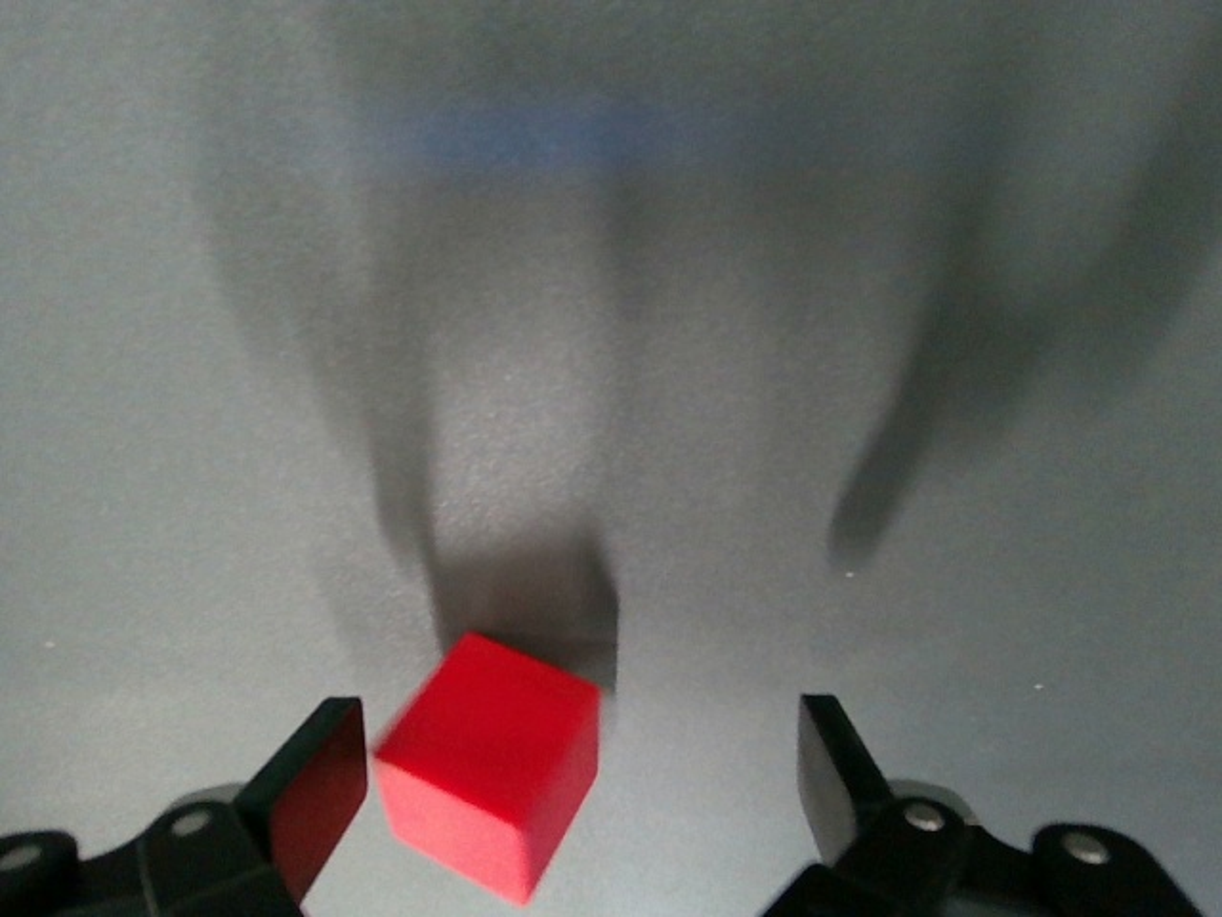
How far should the jaws open to grab the cube in metres? Use a full sentence. The cube measures 0.043 meters across.
